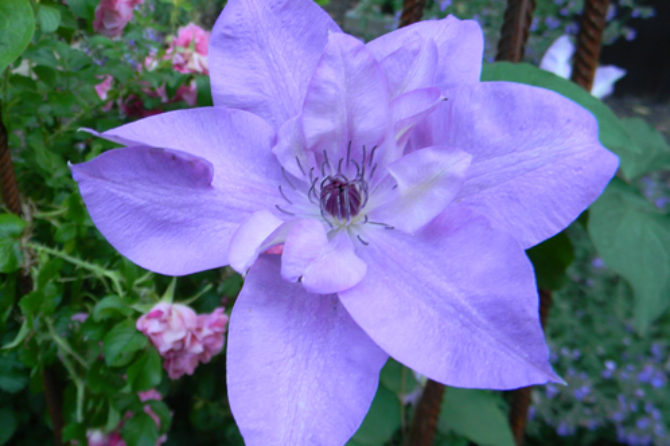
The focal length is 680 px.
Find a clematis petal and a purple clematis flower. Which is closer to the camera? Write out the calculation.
Clematis petal: pixel (295, 375), depth: about 15.8 cm
Purple clematis flower: pixel (351, 212), depth: about 17.9 cm
Depths: 15.8 < 17.9
Closer to the camera: clematis petal
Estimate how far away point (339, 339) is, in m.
0.162
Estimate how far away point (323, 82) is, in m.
0.170
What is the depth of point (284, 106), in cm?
18.3
